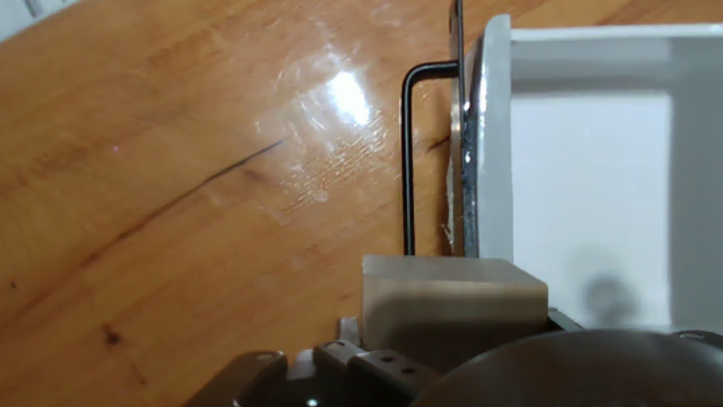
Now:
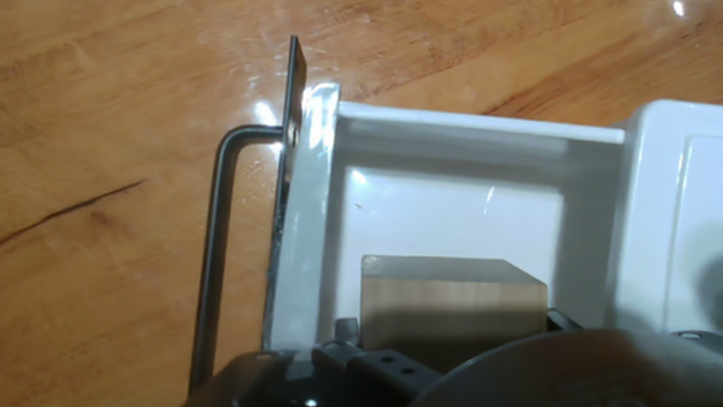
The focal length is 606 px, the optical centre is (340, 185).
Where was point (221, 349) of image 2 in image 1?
hidden
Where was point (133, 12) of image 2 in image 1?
[259, 0]
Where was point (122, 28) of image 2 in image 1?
[250, 14]
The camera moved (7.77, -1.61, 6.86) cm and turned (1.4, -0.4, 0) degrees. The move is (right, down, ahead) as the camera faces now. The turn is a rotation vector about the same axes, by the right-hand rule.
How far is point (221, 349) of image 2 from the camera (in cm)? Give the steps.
Match in image 1: hidden, so can't triangulate
Depth: about 39.2 cm
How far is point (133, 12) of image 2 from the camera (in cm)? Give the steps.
Match in image 1: (259, 0)
Lens distortion: small
Without the rotation = (259, 0) rotated by (-1.4, 0.4, 0) degrees = (264, 16)
Parallax in x = 264 - 133 = 131 px
Pixels from centre = 264 - 340 = -76 px
Depth = (focal length * move right - pixels from centre * move ahead) / parallax = (606 * 7.77 - (-76) * 6.86) / 131 = (4708.62 - (-521.36)) / 131 = 5229.98 / 131 = 39.9 cm
